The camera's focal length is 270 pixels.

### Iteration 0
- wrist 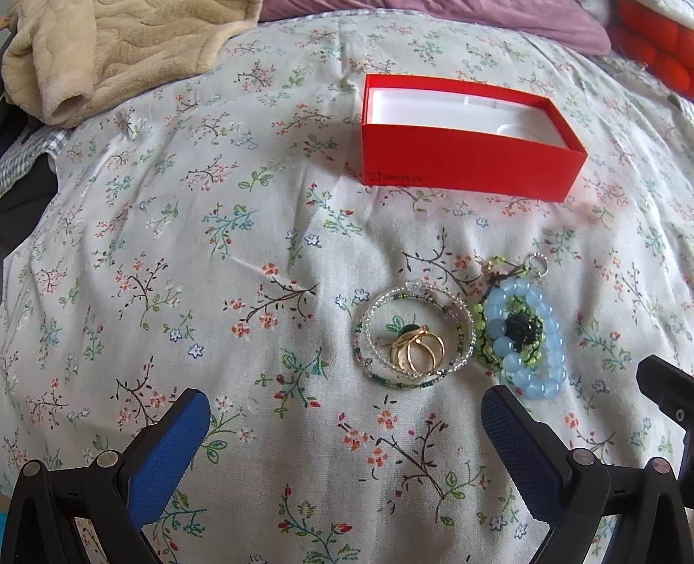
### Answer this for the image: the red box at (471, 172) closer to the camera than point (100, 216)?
Yes

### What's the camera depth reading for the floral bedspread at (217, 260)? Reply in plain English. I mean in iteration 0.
Depth: 21 cm.


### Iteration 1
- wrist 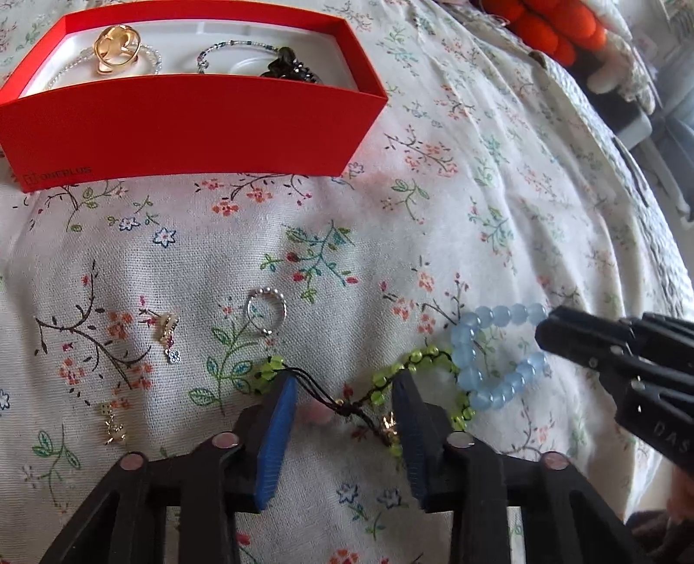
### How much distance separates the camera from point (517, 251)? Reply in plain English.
20 cm from the camera.

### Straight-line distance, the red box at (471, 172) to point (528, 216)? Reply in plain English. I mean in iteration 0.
About 6 cm.

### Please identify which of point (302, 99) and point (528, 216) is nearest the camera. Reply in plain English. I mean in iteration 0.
point (528, 216)

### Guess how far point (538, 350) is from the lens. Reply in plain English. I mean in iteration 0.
The depth is 17 cm.

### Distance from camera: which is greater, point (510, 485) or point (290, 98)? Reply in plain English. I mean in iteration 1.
Point (290, 98) is farther.

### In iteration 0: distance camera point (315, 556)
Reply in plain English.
Close to 12 cm.

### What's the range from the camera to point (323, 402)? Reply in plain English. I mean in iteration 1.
Around 12 cm.

